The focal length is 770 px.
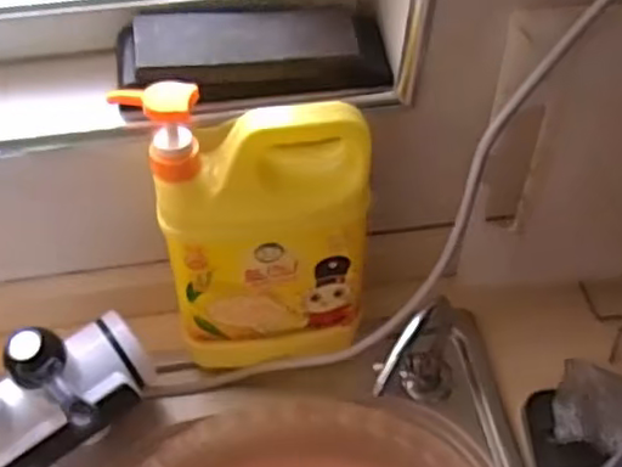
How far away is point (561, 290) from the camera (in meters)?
0.675

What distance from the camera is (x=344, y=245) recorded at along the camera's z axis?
0.549 meters

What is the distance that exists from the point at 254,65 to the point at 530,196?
236 millimetres

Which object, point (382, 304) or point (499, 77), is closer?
point (499, 77)

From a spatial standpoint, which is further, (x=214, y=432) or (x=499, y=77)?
(x=214, y=432)

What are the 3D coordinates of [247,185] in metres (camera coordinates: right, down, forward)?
(-0.043, -0.032, 0.506)

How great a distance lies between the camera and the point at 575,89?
0.520 meters

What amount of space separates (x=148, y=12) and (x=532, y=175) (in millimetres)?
301

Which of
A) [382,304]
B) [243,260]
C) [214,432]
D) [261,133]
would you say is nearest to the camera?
[261,133]

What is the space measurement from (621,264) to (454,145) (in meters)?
0.215

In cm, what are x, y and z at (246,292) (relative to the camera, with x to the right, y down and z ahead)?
(-4.8, 4.3, 56.2)

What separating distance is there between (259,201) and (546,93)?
0.675 feet

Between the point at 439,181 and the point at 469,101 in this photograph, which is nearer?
the point at 469,101

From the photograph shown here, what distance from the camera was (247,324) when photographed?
587mm

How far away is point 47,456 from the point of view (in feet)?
1.787

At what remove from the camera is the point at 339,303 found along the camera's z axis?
0.596m

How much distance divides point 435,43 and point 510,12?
0.174ft

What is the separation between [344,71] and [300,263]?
0.139 meters

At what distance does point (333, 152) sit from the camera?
50.6cm

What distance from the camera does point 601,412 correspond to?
2.037 ft

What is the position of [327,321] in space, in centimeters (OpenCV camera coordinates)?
(1.3, 7.0, 61.3)

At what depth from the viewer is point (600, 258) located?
67.1 cm

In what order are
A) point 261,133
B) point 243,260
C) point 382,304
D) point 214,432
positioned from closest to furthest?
point 261,133 → point 243,260 → point 214,432 → point 382,304
